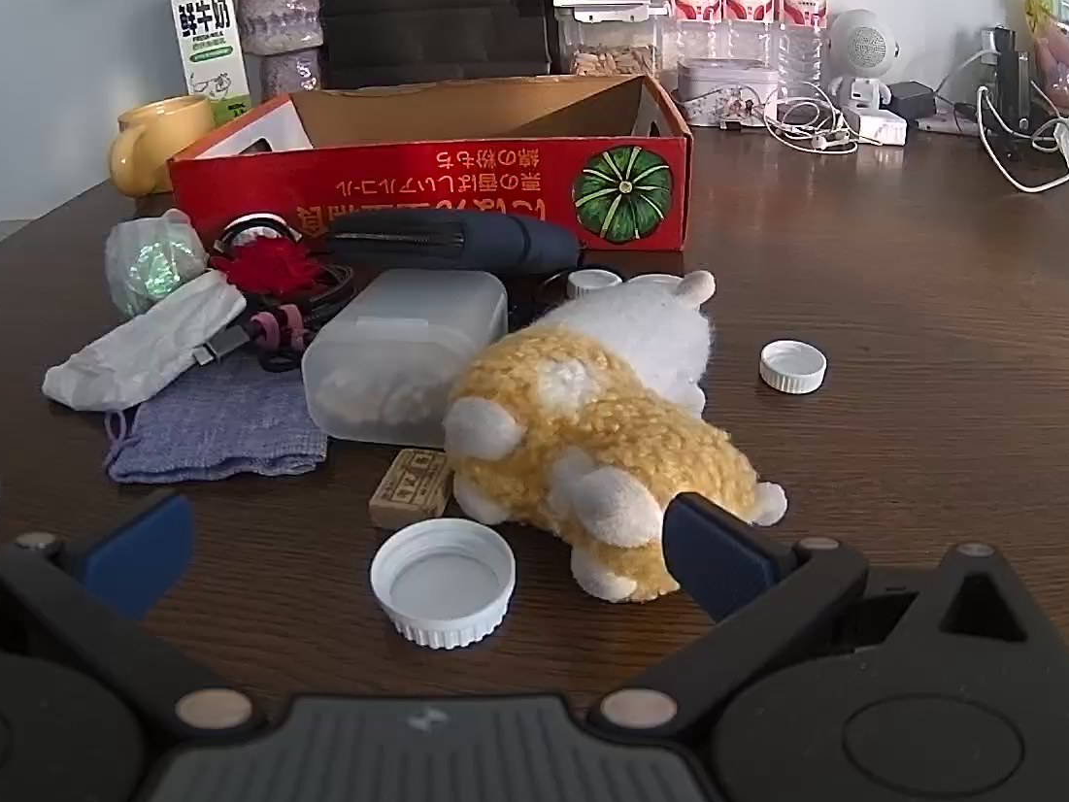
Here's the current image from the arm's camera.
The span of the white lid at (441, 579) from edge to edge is 42 mm.
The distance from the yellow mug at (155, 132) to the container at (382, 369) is 469 mm.
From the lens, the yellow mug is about 615 mm away.
